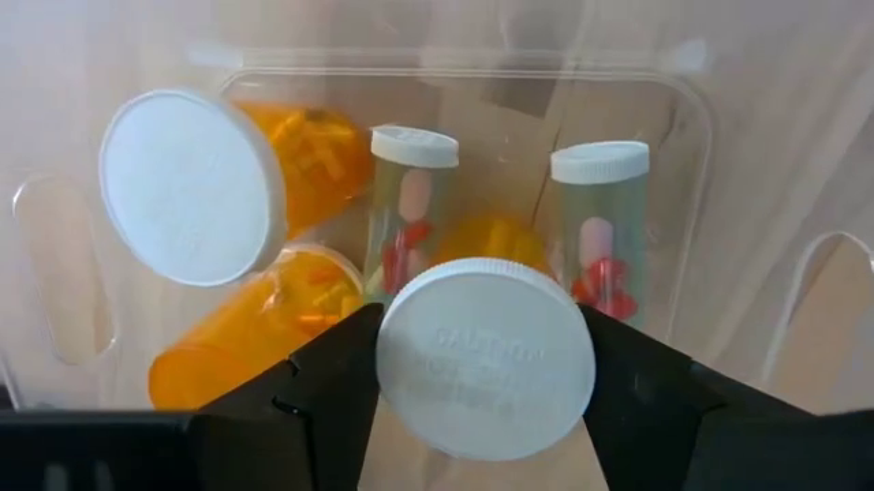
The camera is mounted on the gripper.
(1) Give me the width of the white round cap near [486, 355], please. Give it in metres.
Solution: Roughly 0.044 m.
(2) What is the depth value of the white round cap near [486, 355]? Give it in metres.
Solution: Depth: 0.089 m.
